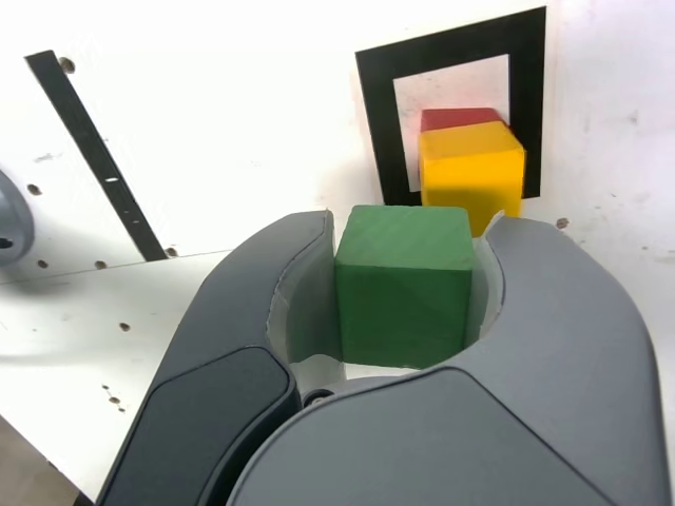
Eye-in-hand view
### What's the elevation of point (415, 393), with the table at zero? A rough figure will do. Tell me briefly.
Relative to the table, the height of point (415, 393) is 21cm.

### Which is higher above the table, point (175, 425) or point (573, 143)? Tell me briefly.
Of point (175, 425) and point (573, 143), point (175, 425) is higher.

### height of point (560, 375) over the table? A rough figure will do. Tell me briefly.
Point (560, 375) is 20cm above the table.

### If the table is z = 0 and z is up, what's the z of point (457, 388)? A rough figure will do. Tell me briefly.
Measured up from the table, point (457, 388) is at 21cm.

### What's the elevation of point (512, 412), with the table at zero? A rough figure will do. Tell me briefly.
Point (512, 412) is 21cm above the table.

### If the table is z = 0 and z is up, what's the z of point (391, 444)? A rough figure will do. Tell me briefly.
Measured up from the table, point (391, 444) is at 21cm.

